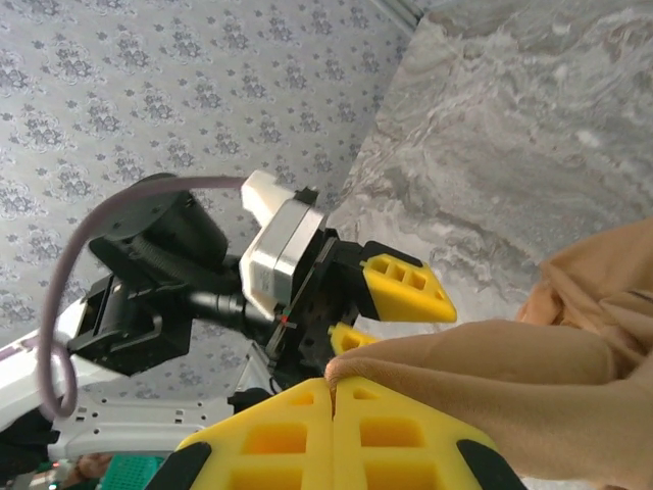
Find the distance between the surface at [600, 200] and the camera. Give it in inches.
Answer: around 15.2 in
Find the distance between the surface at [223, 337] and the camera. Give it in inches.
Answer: around 32.6 in
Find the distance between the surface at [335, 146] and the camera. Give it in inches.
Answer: around 33.1 in
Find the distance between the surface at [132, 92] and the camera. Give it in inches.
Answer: around 25.5 in
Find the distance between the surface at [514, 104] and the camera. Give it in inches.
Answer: around 20.3 in
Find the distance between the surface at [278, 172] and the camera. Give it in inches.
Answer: around 31.3 in
